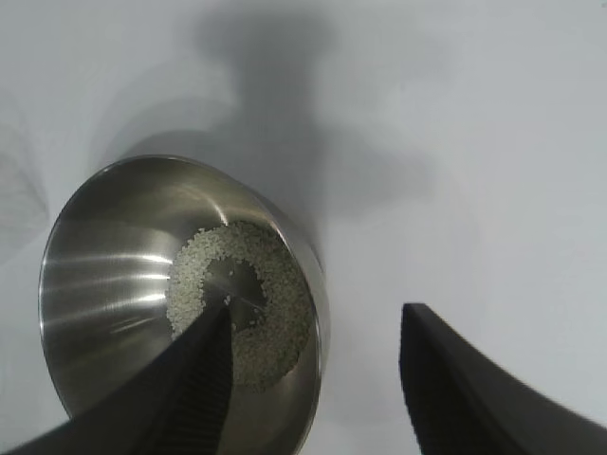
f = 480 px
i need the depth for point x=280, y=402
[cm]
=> Looking through the camera, point x=280, y=402 is about 33 centimeters away.
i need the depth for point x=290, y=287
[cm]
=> Looking through the camera, point x=290, y=287 is about 34 centimeters away.
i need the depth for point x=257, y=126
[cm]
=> Looking through the camera, point x=257, y=126 is about 36 centimeters away.
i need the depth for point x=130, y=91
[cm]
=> Looking through the camera, point x=130, y=91 is about 40 centimeters away.
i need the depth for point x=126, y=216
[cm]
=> Looking through the camera, point x=126, y=216 is about 32 centimeters away.
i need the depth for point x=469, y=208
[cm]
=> Looking through the camera, point x=469, y=208 is about 31 centimeters away.
